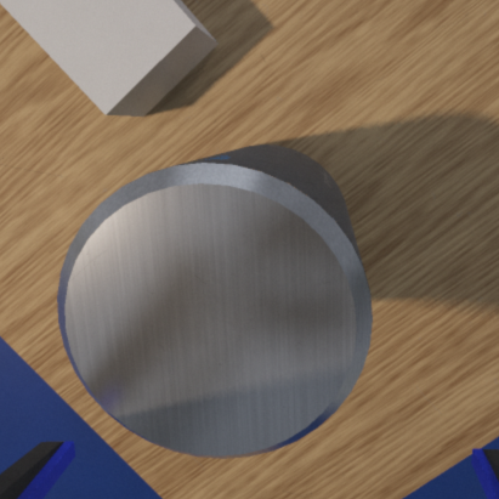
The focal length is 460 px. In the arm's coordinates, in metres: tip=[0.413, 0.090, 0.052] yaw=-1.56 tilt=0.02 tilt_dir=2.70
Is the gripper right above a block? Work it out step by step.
Block: pixel (98, 15)
Where the gripper would land: (274, 446)
Offset right in the image ≈ -0.069 m
Offset up in the image ≈ 0.113 m
Image right, in the arm's axes = (cos(yaw), sin(yaw)) = (cos(-1.56), sin(-1.56)) = (0.011, -1.000)
Image up, in the arm's axes = (-sin(yaw), cos(yaw)) = (1.000, 0.011)
Move = offset right × image right + offset up × image up = -0.069 × (0.011, -1.000) + 0.113 × (1.000, 0.011) = (0.112, 0.070) m
Target = tip + move = (0.413, 0.090) + (0.112, 0.070) = (0.525, 0.160) m
Distance to move = √(0.112² + 0.070²) = 0.132 m
Lined up (within 0.02 m)? 0.132 ≥ 0.02, so no
